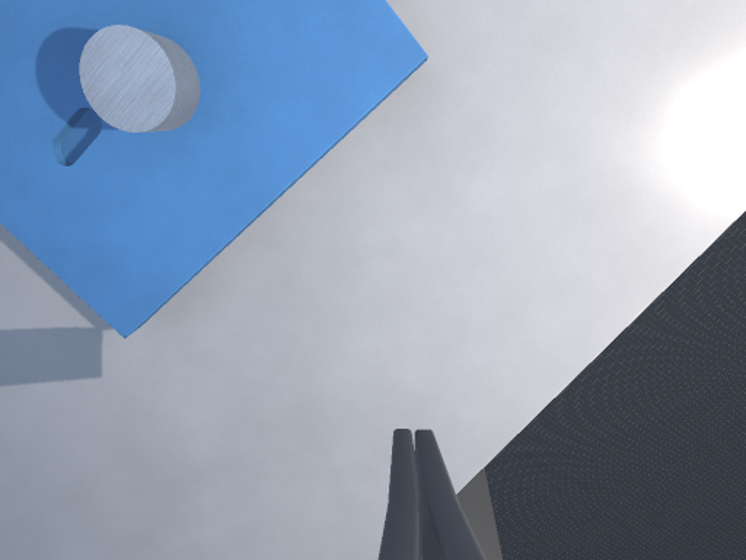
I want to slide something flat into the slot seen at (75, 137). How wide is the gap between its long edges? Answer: 12 millimetres
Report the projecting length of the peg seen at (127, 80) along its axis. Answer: 19 millimetres
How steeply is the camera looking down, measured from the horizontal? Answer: 70 deg
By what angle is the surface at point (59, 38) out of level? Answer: 0 deg
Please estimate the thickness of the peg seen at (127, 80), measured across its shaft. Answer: 34 millimetres
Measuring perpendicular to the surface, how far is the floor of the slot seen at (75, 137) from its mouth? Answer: 6 millimetres
